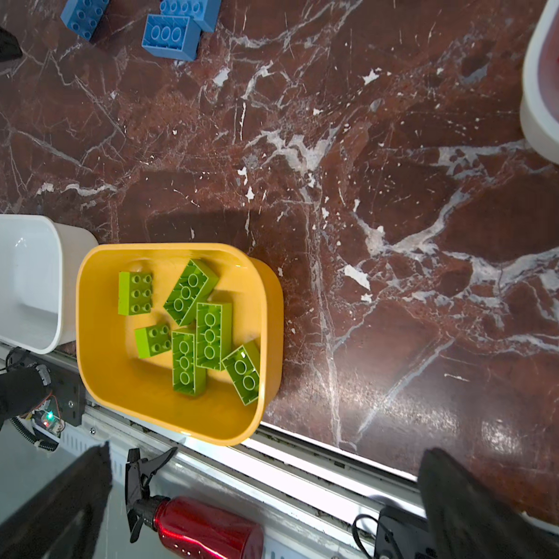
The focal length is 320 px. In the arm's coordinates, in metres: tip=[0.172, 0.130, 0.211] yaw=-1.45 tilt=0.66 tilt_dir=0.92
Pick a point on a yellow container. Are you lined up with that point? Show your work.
Yellow container: at (130, 383)
Where the gripper would land if lowered straight down: (371, 336)
Error right in the picture: about -0.269 m
Error up in the picture: about -0.070 m
Picture right, in the arm's axes = (cos(yaw), sin(yaw)) = (cos(-1.45), sin(-1.45)) = (0.121, -0.993)
Picture up, in the arm's axes = (-sin(yaw), cos(yaw)) = (0.993, 0.121)
Move = error right * picture right + error up * picture up = -0.269 * (0.121, -0.993) + (-0.070) * (0.993, 0.121) = (-0.102, 0.259) m
Target = tip + move = (0.172, 0.130) + (-0.102, 0.259) = (0.070, 0.389) m
Distance to move = sqrt((-0.102)^2 + 0.259^2) = 0.278 m
Lined up (within 0.02 m)? 0.278 >= 0.02, so no
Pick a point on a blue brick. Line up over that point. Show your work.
Blue brick: at (171, 39)
Where the gripper would land if lowered straight down: (371, 336)
Error right in the picture: about -0.205 m
Error up in the picture: about 0.290 m
Picture right, in the arm's axes = (cos(yaw), sin(yaw)) = (cos(-1.45), sin(-1.45)) = (0.121, -0.993)
Picture up, in the arm's axes = (-sin(yaw), cos(yaw)) = (0.993, 0.121)
Move = error right * picture right + error up * picture up = -0.205 * (0.121, -0.993) + 0.290 * (0.993, 0.121) = (0.263, 0.239) m
Target = tip + move = (0.172, 0.130) + (0.263, 0.239) = (0.435, 0.369) m
Distance to move = sqrt(0.263^2 + 0.239^2) = 0.355 m
Lined up already (within 0.02 m)? 0.355 >= 0.02, so no
